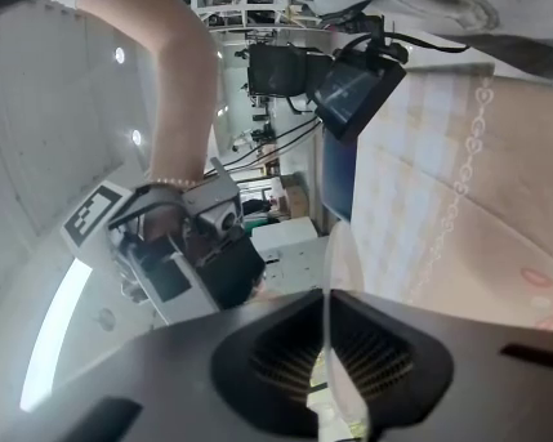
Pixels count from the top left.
**From the viewpoint of this shot, is the point at (197, 204) under 240 millimeters away?**
Yes.

**What distance separates the point at (329, 302) from the camera? Report lengths in mm.**
82 millimeters.

**Nearer to camera: the point at (491, 178), or the point at (337, 329)?**
The point at (337, 329).

**Check: the point at (464, 160) nearer than 70 millimeters to camera?**
No.

